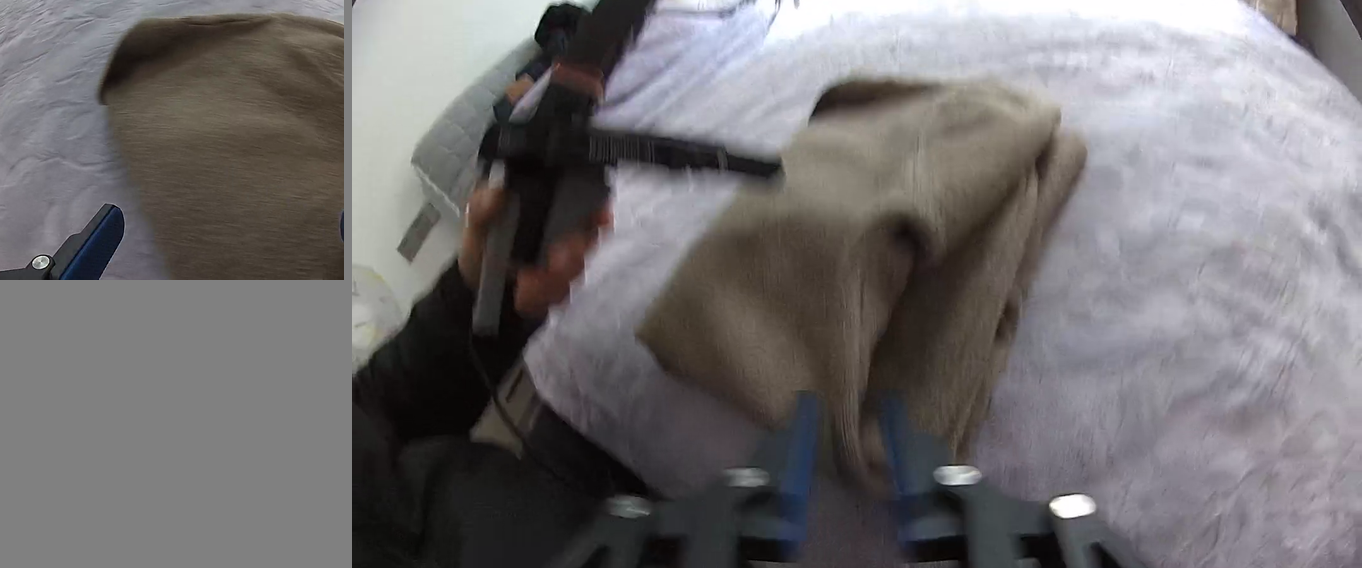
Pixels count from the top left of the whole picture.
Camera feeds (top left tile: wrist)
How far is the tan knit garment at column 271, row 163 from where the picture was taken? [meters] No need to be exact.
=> 0.12 m
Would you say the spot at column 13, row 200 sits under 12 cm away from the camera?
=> nope
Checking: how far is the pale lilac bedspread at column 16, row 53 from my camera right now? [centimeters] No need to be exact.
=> 24 cm
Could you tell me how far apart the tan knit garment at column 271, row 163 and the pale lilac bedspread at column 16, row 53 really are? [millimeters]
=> 274 mm
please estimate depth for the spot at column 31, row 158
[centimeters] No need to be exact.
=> 19 cm
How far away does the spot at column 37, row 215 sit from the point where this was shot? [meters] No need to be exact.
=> 0.18 m
